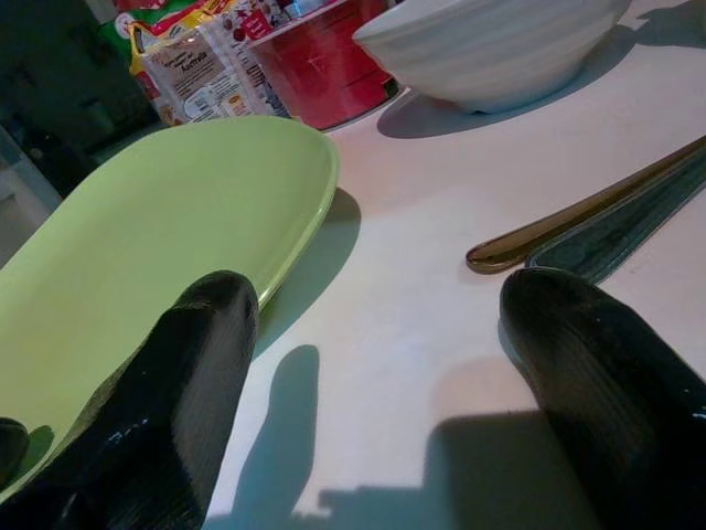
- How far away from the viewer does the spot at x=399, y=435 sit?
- The estimated depth of the spot at x=399, y=435 from the camera is 0.105 meters.
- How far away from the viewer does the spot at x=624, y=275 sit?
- The estimated depth of the spot at x=624, y=275 from the camera is 0.115 meters.
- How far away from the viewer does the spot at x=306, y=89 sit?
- The estimated depth of the spot at x=306, y=89 from the camera is 0.355 meters.
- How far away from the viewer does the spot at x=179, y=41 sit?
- The estimated depth of the spot at x=179, y=41 from the camera is 0.386 meters.
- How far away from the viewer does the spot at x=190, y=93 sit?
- The estimated depth of the spot at x=190, y=93 from the camera is 0.401 meters.
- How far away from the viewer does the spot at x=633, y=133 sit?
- The estimated depth of the spot at x=633, y=133 from the camera is 0.170 meters.
